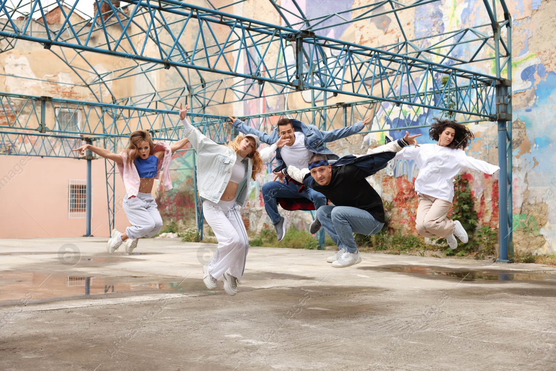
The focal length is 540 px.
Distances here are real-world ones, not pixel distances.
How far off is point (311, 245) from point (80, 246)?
7.71m

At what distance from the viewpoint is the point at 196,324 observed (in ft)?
17.7

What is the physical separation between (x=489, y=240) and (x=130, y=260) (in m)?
9.22

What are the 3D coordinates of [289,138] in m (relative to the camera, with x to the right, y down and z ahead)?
(0.16, -0.65, 7.57)

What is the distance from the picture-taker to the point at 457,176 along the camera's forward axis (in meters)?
15.3

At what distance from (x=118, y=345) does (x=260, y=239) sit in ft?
50.6

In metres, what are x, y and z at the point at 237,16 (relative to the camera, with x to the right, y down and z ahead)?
(-0.66, -2.78, 8.95)

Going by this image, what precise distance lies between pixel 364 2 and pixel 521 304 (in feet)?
42.8

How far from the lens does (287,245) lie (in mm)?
18078

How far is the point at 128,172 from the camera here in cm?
816

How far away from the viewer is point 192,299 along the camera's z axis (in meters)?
6.89

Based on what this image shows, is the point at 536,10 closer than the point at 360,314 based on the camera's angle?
No

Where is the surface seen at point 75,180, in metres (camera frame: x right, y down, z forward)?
(-9.99, -0.22, 26.67)

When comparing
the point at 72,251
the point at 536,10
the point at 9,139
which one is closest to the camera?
the point at 536,10

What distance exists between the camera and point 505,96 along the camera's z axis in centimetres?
1293

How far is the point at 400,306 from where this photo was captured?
6480mm

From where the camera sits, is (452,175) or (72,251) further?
(72,251)

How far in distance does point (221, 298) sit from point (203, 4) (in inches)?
805

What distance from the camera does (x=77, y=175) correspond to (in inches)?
1054

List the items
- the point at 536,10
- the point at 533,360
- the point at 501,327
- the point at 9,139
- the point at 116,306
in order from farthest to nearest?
the point at 9,139, the point at 536,10, the point at 116,306, the point at 501,327, the point at 533,360

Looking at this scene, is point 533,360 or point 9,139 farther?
point 9,139

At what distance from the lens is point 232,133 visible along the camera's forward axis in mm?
20375

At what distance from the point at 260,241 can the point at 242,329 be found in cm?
1447
